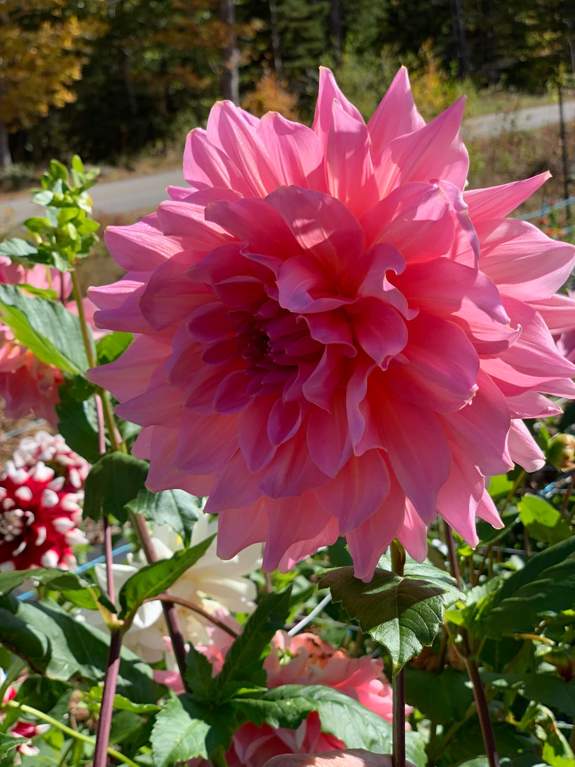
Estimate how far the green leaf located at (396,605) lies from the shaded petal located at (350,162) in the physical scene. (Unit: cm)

Roughly 19.9 cm in a straight line.

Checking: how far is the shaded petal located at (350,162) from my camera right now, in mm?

The camera is 441 mm from the shaded petal located at (350,162).

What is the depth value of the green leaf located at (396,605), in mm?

Its depth is about 454 mm.

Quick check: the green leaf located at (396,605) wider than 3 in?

No.

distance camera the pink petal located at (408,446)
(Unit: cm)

That's 44.3 cm.

